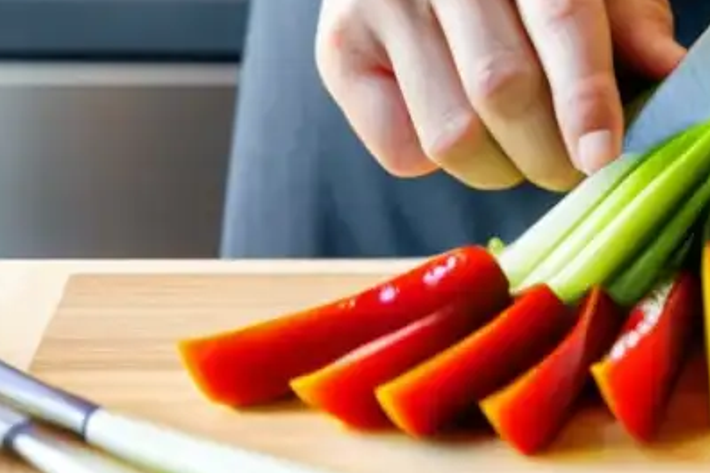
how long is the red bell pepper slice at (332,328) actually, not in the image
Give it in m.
0.12 metres
